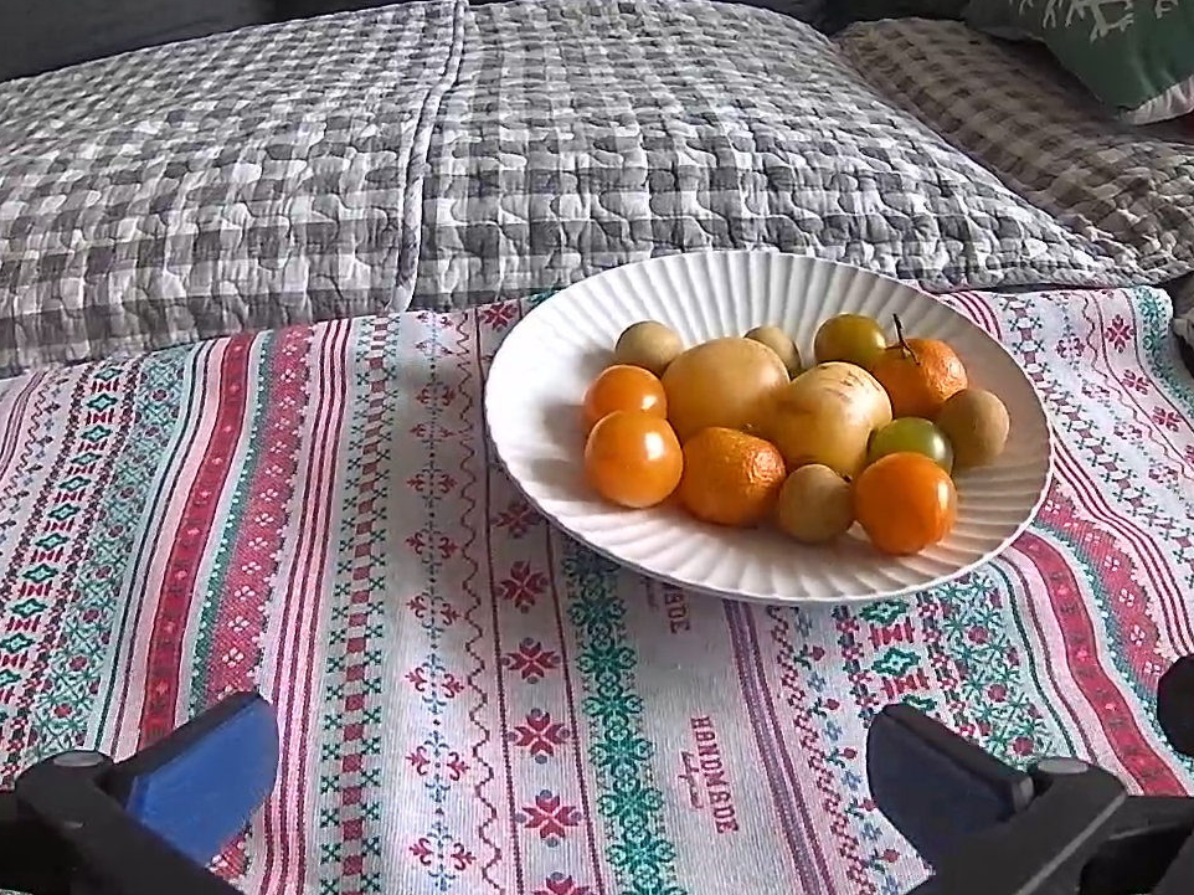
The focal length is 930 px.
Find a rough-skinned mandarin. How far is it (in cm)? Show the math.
Location: (731, 473)
Edges: (683, 470), (781, 486)
Span in the image = sqrt((781 - 683)**2 + (486 - 470)**2) = 99 px
Actual span ~ 3.4 cm
Depth = focal length * actual span / span in the image = 930 * 3.4 / 99 = 31.9 cm
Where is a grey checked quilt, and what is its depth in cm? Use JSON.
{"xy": [401, 190], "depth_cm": 44.5}
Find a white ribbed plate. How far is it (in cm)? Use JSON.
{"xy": [998, 543], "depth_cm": 27.4}
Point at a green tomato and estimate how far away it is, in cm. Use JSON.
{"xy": [912, 440], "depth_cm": 30.9}
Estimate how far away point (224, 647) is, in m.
0.29
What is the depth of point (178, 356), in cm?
41.9
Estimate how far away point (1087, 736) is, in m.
0.26
